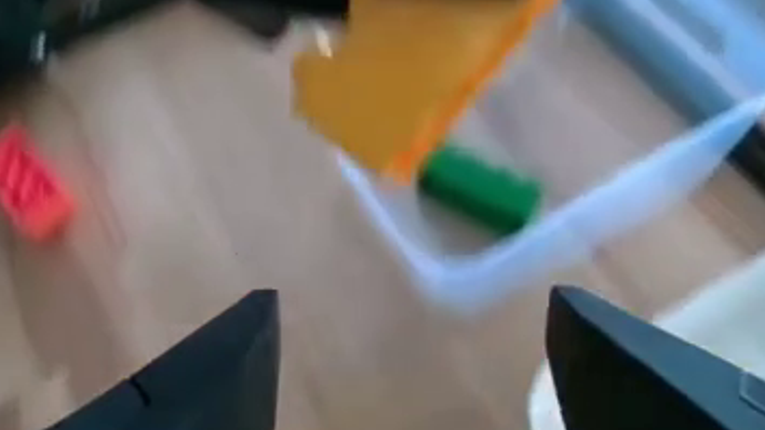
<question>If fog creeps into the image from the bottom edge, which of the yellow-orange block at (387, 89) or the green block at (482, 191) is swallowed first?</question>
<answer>the green block</answer>
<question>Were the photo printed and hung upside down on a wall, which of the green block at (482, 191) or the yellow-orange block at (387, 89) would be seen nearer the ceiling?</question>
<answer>the green block</answer>
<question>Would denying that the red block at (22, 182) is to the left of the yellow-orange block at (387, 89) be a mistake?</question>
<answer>yes</answer>
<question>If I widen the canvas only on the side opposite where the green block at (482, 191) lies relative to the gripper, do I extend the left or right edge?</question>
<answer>left</answer>
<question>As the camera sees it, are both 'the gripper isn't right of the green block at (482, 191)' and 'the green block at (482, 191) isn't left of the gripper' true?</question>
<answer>yes</answer>
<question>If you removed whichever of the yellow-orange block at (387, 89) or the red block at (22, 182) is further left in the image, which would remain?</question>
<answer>the yellow-orange block</answer>
